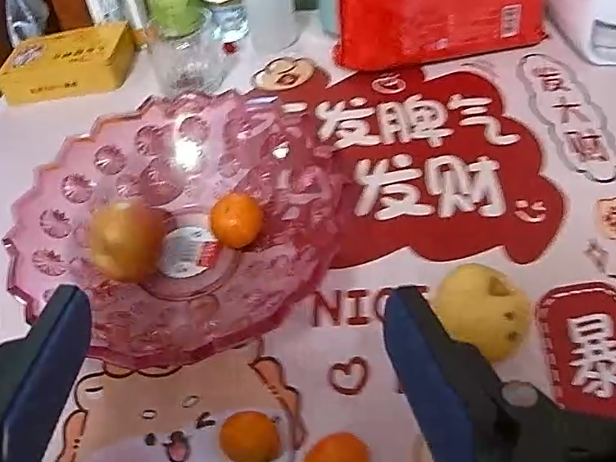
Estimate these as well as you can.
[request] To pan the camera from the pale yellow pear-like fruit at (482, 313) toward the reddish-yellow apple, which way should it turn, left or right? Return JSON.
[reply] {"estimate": "left"}
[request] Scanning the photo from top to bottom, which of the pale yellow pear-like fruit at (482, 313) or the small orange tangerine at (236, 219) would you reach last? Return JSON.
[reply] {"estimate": "the pale yellow pear-like fruit"}
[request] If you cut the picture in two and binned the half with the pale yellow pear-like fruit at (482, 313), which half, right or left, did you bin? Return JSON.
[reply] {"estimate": "right"}
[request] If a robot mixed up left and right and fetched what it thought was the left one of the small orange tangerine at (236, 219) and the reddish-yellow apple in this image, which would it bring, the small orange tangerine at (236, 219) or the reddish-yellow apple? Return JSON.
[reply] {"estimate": "the small orange tangerine"}
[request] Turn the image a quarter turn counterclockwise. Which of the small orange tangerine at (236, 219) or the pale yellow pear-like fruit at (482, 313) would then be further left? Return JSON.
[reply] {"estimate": "the small orange tangerine"}
